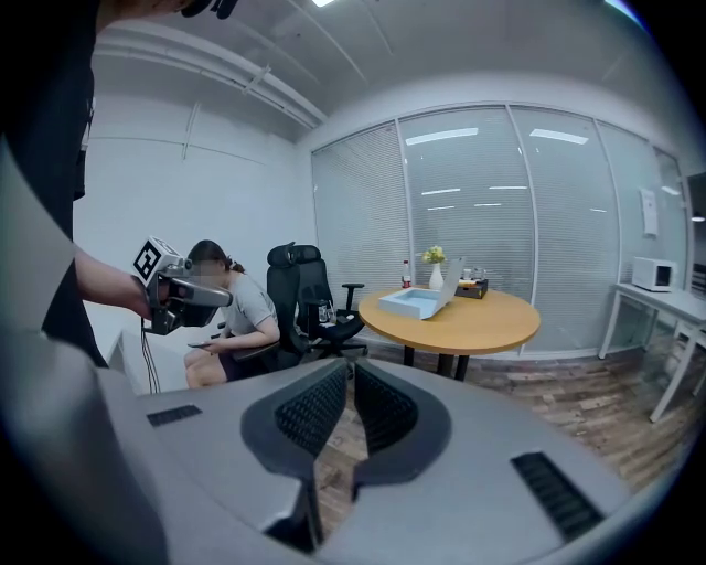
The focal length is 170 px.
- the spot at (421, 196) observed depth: 132.1 cm.
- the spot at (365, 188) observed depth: 154.9 cm.
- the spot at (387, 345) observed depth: 175.4 cm.
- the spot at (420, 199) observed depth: 133.0 cm.
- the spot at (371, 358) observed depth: 158.8 cm.
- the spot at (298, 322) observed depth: 140.5 cm.
